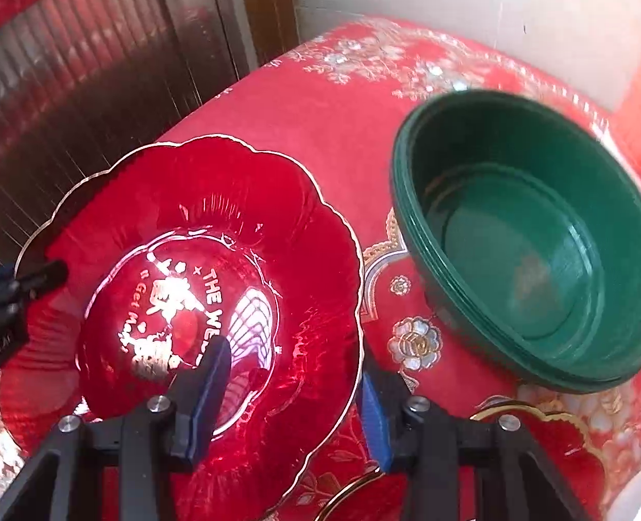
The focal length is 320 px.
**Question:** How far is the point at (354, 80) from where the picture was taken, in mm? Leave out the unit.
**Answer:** 278

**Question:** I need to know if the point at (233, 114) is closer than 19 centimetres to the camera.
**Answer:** No

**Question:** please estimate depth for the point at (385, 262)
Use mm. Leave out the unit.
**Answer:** 178

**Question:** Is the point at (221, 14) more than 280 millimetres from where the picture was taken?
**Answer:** Yes

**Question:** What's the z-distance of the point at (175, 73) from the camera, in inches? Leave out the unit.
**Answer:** 16.5

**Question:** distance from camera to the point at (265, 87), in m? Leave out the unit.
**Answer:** 0.278

